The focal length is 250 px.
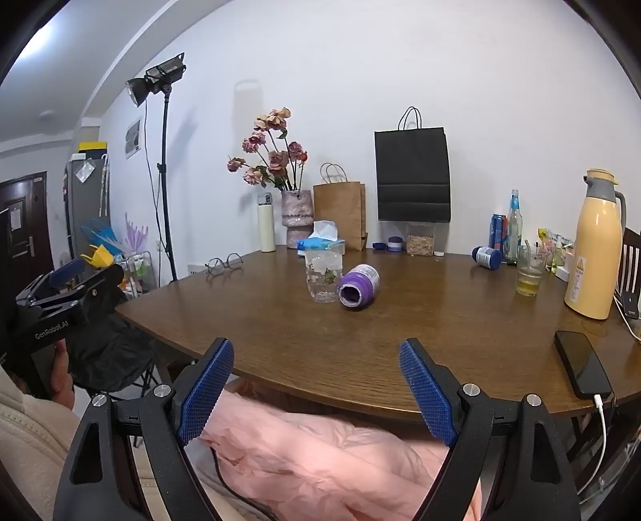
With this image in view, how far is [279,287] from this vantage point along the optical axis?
0.57 metres

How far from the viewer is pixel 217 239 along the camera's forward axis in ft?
4.43

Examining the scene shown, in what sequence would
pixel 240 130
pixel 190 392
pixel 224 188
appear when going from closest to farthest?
1. pixel 190 392
2. pixel 240 130
3. pixel 224 188

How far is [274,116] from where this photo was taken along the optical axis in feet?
2.25

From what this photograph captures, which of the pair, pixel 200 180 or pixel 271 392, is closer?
pixel 271 392

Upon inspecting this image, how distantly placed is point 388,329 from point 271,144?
1.01 metres

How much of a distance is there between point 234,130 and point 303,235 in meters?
0.72

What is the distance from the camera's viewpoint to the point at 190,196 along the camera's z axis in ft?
4.47

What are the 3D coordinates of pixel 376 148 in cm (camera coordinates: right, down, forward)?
(21.1, -43.7, 77.1)

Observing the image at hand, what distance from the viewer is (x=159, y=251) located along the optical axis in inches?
65.30

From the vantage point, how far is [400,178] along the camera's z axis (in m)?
0.76

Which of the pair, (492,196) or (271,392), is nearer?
(271,392)

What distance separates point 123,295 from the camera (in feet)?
3.12

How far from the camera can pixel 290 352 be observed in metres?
0.32

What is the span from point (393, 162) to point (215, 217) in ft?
3.34

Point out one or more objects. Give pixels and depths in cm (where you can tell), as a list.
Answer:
- purple cup (357, 286): 41.3 cm
- tall yellow jug (595, 248)
- black phone (582, 369)

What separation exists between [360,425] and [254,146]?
1015mm

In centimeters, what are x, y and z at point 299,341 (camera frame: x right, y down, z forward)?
(-2.6, 10.0, 34.8)
